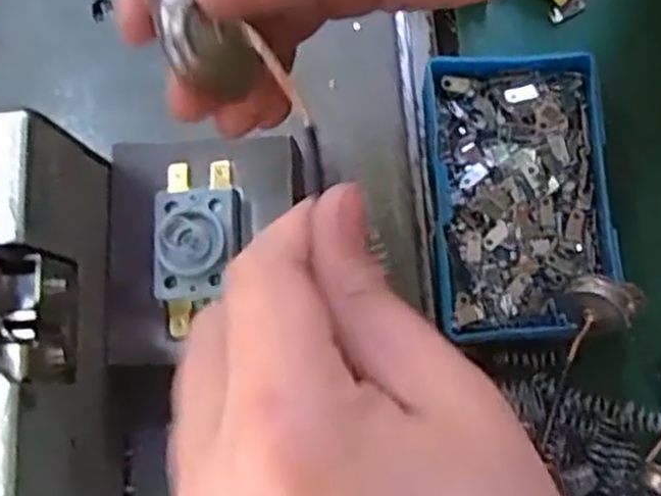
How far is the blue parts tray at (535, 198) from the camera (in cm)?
30.6
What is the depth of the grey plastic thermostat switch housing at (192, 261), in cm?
25.9
